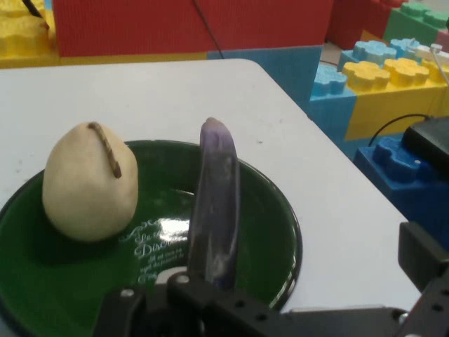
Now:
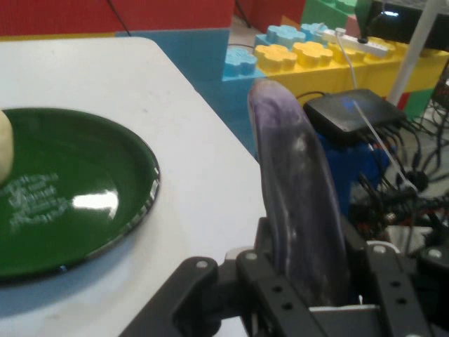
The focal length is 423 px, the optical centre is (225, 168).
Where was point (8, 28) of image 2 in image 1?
[105, 48]
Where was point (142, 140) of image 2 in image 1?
[273, 185]
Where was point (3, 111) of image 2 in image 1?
[127, 144]
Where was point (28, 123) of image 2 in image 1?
[149, 160]
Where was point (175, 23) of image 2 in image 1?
[267, 41]
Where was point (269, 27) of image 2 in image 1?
[357, 43]
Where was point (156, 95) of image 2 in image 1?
[269, 125]
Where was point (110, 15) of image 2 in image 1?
[204, 35]
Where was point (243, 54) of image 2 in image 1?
[332, 72]
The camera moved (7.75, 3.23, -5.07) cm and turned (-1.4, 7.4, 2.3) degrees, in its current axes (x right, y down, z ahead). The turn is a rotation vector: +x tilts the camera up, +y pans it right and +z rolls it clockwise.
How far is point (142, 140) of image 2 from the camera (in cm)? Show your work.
In image 1: (273, 185)
Lens distortion: small
Corrected for the turn = (273, 185) rotated by (1.4, -7.4, -2.3) degrees = (219, 174)
Parallax in x = 219 - 142 = 77 px
Pixels from centre = 219 - 225 = -6 px
Depth = (focal length × move right - pixels from centre × move ahead) / parallax = (423 × 7.75 - (-6) × (-5.07)) / 77 = (3278.25 - 30.42) / 77 = 3247.83 / 77 = 42.2 cm
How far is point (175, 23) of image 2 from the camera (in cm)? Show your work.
In image 1: (267, 41)
Lens distortion: small
Corrected for the turn = (267, 41) rotated by (1.4, -7.4, -2.3) degrees = (207, 30)
Parallax in x = 207 - 175 = 32 px
Pixels from centre = 207 - 225 = -18 px
Depth = (focal length × move right - pixels from centre × move ahead) / parallax = (423 × 7.75 - (-18) × (-5.07)) / 32 = (3278.25 - 91.26) / 32 = 3186.99 / 32 = 99.6 cm
